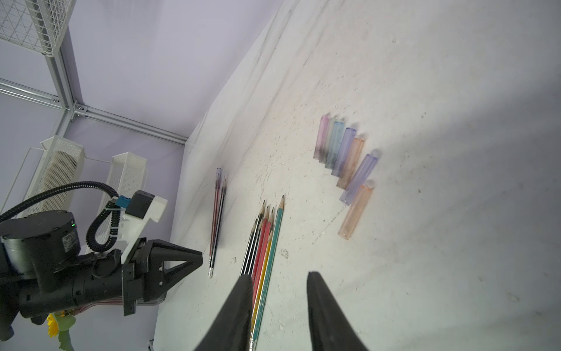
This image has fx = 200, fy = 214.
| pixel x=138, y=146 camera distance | 81.4 cm |
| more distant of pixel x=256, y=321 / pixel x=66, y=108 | Pixel x=66, y=108 |
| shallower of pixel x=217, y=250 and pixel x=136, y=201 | Pixel x=136, y=201 |
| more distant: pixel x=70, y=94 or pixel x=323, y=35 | Pixel x=70, y=94 |
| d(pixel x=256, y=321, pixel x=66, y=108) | 91.5 cm |
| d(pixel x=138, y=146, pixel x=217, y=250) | 66.4 cm |
